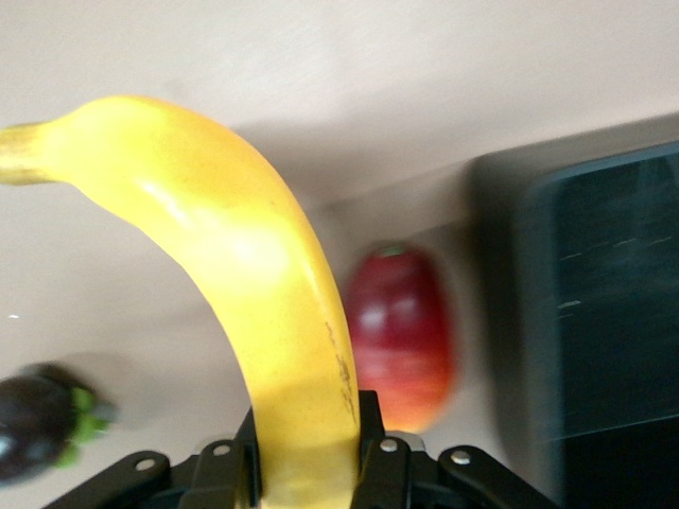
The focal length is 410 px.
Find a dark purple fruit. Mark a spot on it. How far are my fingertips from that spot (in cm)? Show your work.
Where the fingertips would meet: at (317, 414), depth: about 16.4 cm
Dark purple fruit: at (32, 423), depth: about 23.0 cm
Ahead = object depth - fingertip depth = 23.0 - 16.4 = 6.6 cm
Right of the fingertips: about -16.5 cm
Down from the fingertips: about 3.1 cm
Total distance = sqrt(ahead^2 + right^2 + down^2) = sqrt(6.6^2 + (-16.5)^2 + 3.1^2) = 18.0 cm
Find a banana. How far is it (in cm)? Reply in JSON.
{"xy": [245, 265], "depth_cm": 10.3}
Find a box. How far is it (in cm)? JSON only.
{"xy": [616, 309], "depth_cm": 26.8}
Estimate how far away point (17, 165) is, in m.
0.112
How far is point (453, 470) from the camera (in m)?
0.104
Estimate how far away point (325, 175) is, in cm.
23.0
